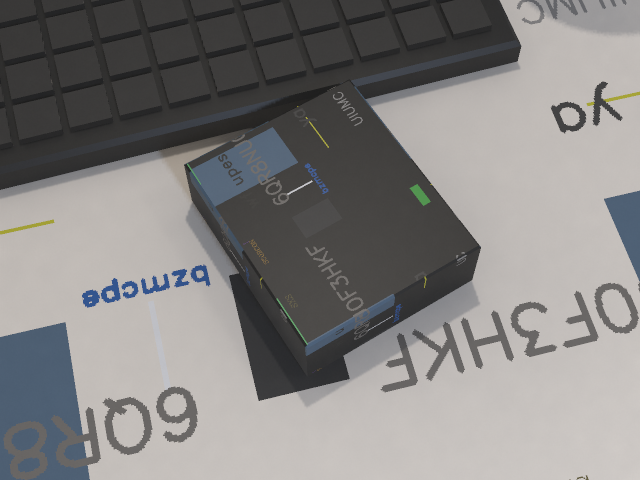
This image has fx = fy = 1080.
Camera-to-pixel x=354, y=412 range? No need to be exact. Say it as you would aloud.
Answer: thirty-seven centimetres
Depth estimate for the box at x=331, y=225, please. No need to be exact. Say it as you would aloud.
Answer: thirty-seven centimetres
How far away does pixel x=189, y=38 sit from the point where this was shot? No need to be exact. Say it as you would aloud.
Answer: forty-two centimetres
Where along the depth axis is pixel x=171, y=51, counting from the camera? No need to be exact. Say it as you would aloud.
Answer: forty-two centimetres
